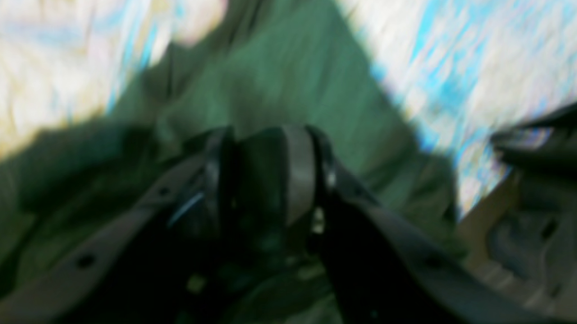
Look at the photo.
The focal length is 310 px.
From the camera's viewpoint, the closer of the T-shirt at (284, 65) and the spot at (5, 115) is the spot at (5, 115).
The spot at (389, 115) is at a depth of 9 inches.
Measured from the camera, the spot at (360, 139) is 8 inches away.
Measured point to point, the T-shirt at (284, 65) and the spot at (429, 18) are 6 inches apart.
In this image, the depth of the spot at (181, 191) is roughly 3 inches.
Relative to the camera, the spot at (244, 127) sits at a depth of 6 inches.
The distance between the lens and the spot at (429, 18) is 10 inches.
